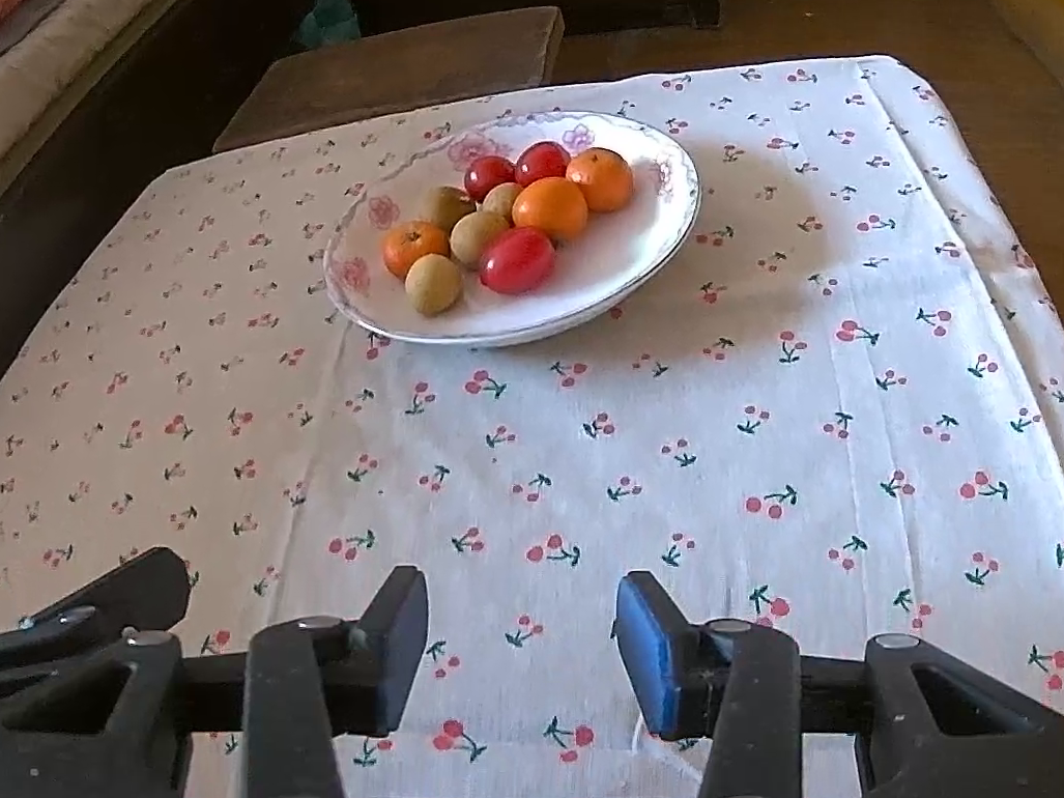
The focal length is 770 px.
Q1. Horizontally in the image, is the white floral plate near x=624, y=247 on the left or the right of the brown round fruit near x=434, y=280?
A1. Right.

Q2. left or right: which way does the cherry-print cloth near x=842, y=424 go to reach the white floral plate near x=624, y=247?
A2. Left.

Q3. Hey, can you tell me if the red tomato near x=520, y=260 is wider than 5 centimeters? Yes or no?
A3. No.

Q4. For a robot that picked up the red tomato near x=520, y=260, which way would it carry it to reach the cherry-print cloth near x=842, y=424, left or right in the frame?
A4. Right.

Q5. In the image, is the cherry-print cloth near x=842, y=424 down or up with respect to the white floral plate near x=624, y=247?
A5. Down.

